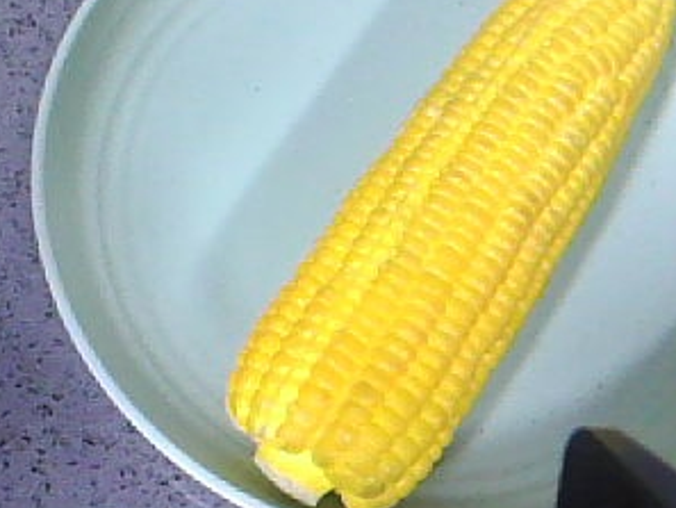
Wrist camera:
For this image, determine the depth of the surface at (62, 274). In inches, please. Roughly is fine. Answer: around 11 in
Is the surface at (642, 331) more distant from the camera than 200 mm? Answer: yes
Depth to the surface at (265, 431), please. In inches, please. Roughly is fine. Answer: around 10 in
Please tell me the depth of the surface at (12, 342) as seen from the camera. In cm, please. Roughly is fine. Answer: around 29 cm
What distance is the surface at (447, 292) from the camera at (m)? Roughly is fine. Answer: around 0.25 m
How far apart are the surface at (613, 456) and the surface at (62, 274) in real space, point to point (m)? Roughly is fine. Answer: around 0.18 m
